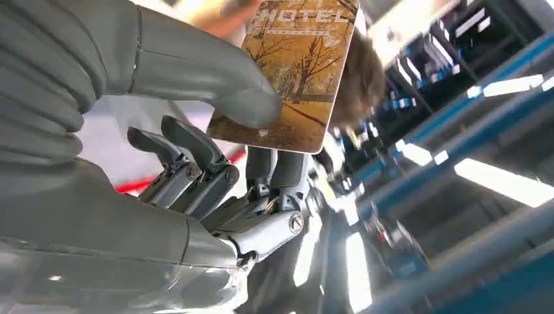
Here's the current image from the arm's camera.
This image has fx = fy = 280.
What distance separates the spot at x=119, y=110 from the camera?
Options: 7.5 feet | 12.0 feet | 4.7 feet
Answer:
4.7 feet
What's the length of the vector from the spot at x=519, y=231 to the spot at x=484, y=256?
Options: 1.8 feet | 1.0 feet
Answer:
1.0 feet
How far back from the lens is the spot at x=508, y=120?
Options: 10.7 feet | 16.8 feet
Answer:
10.7 feet
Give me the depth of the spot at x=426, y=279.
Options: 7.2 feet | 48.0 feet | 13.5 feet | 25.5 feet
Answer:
7.2 feet
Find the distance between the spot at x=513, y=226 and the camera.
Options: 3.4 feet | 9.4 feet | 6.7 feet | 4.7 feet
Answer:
6.7 feet
